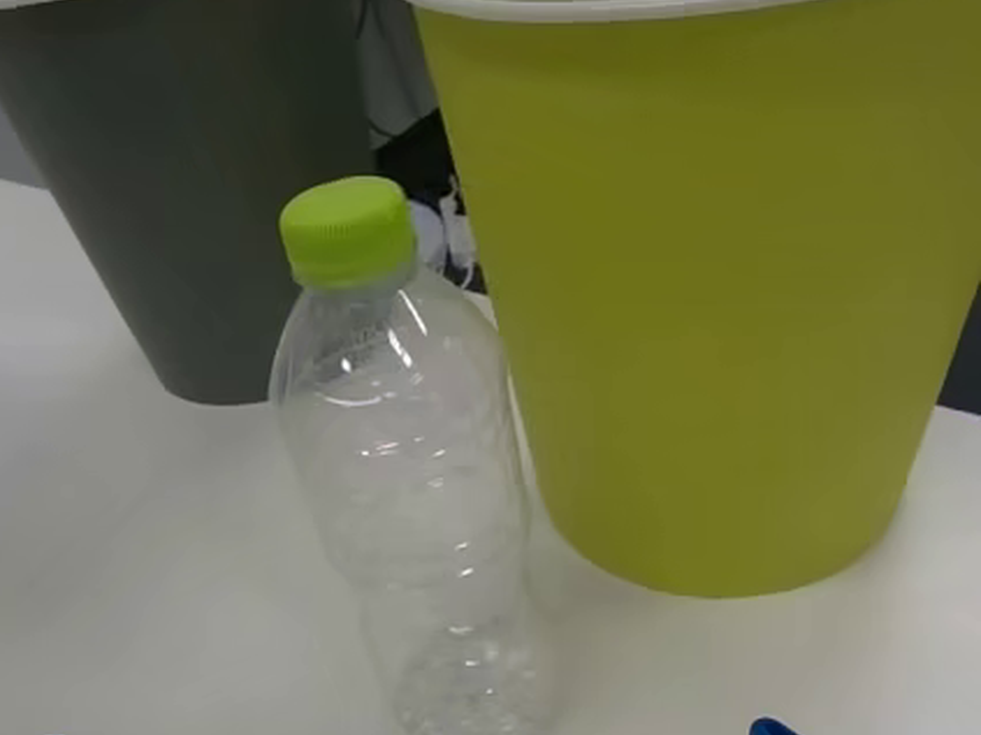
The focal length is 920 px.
Prompt: Ignore everything else; how wide is the cap in m?
Response: 0.03 m

